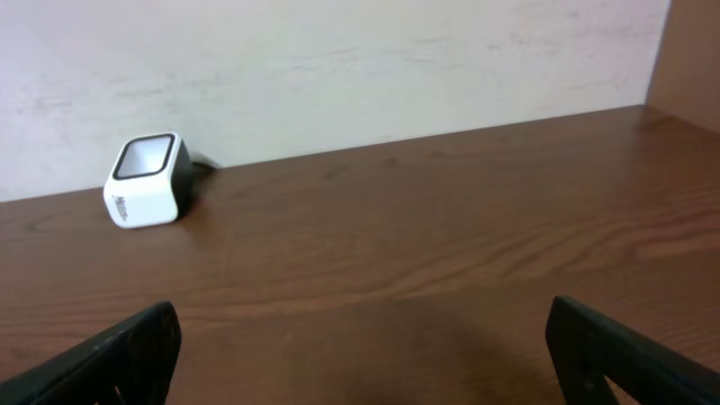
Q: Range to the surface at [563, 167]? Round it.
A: 18 inches
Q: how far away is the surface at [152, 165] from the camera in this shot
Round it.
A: 18 inches
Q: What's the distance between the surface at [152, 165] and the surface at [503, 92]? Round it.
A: 21 inches
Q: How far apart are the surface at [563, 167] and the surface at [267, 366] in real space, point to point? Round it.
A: 17 inches
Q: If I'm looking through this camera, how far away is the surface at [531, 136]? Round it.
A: 22 inches
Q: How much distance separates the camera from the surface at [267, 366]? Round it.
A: 11 inches
